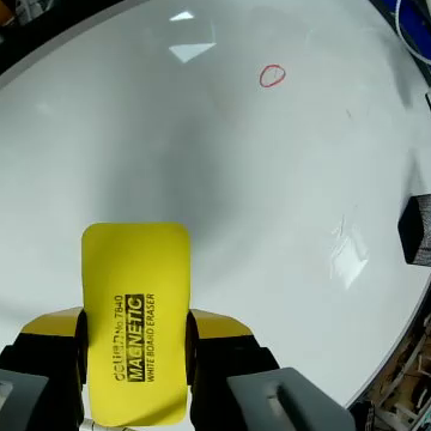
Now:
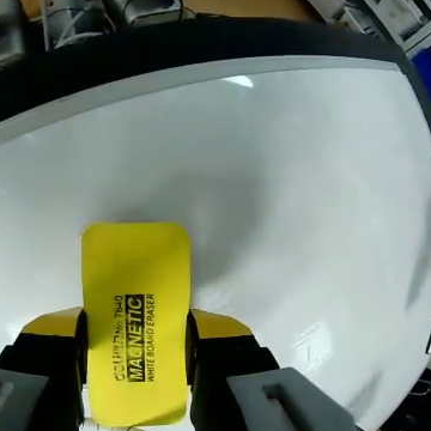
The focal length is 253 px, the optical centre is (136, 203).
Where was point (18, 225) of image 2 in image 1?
[139, 53]
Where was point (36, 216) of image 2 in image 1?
[150, 45]
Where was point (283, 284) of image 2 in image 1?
[303, 65]
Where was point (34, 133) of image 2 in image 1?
[125, 12]
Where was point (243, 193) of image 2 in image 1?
[255, 22]
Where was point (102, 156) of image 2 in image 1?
[174, 14]
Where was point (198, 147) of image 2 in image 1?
[221, 5]
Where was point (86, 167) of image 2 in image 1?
[168, 19]
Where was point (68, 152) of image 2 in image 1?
[154, 15]
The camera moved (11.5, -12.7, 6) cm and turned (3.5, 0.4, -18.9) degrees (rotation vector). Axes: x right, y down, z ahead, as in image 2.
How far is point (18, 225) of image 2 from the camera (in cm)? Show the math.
In image 1: (139, 53)
Lens distortion: too large to triangulate
Estimated depth ~ 14.4 cm
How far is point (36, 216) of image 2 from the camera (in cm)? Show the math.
In image 1: (150, 45)
Lens distortion: too large to triangulate
Estimated depth ~ 14.5 cm
